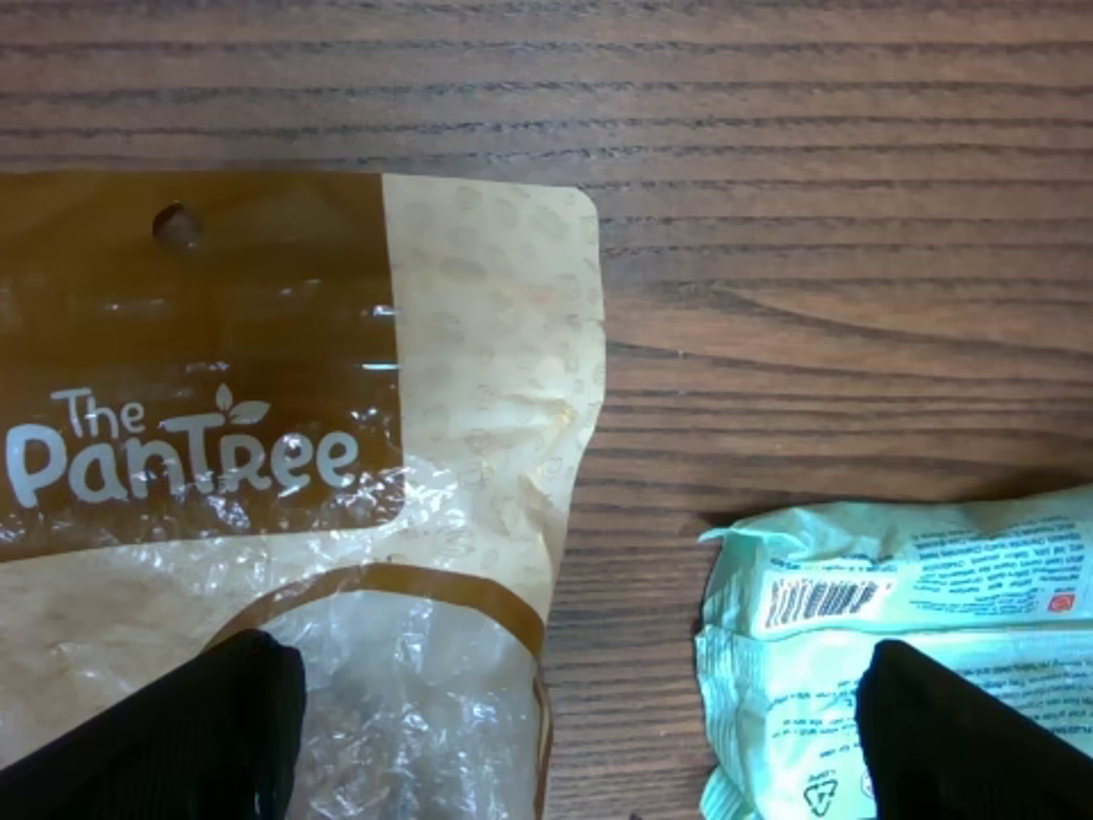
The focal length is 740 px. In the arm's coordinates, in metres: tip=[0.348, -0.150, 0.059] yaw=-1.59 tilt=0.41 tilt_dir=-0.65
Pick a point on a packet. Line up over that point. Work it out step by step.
Packet: pixel (980, 616)
Where the gripper would land: (502, 553)
Error right in the picture ≈ 0.108 m
Error up in the picture ≈ -0.021 m
Picture right, in the arm's axes = (cos(yaw), sin(yaw)) = (cos(-1.59), sin(-1.59)) = (-0.019, -1.000)
Picture up, in the arm's axes = (-sin(yaw), cos(yaw)) = (1.000, -0.019)
Move = error right × picture right + error up × picture up = 0.108 × (-0.019, -1.000) + (-0.021) × (1.000, -0.019) = (-0.023, -0.108) m
Target = tip + move = (0.348, -0.150) + (-0.023, -0.108) = (0.325, -0.258) m
Length of the move = √((-0.023)² + (-0.108)²) = 0.110 m
Lined up before the move (within 0.02 m)? 0.110 ≥ 0.02, so no
